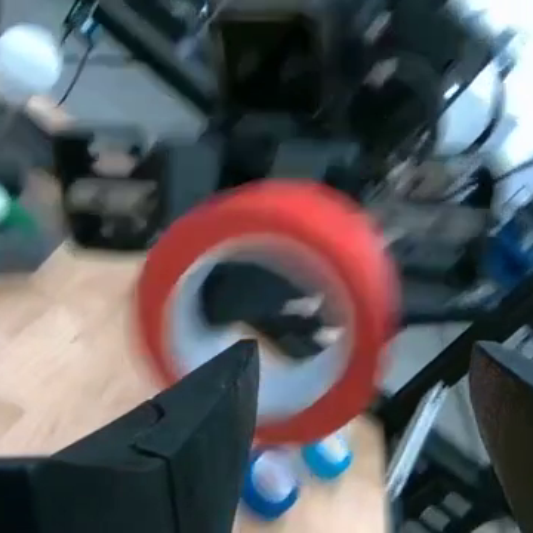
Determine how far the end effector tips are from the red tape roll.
0.036 metres

